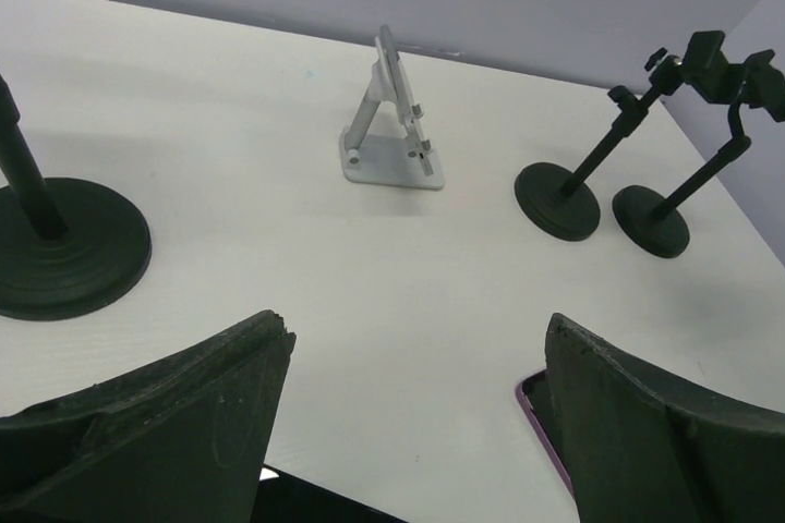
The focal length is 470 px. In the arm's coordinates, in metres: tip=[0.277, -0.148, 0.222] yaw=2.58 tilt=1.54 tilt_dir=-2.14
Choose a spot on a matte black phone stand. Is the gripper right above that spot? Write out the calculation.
Matte black phone stand: at (55, 233)
Going straight down, the gripper lands at: (306, 475)
Error right in the picture ≈ -0.194 m
Error up in the picture ≈ 0.126 m
Picture right, in the arm's axes = (cos(yaw), sin(yaw)) = (cos(2.58), sin(2.58)) = (-0.846, 0.533)
Picture up, in the arm's axes = (-sin(yaw), cos(yaw)) = (-0.533, -0.846)
Move = error right * picture right + error up * picture up = -0.194 * (-0.846, 0.533) + 0.126 * (-0.533, -0.846) = (0.097, -0.210) m
New position = tip + move = (0.277, -0.148) + (0.097, -0.210) = (0.374, -0.358) m
Length of the move = sqrt(0.097^2 + (-0.210)^2) = 0.231 m
Lined up (within 0.02 m)? 0.231 >= 0.02, so no
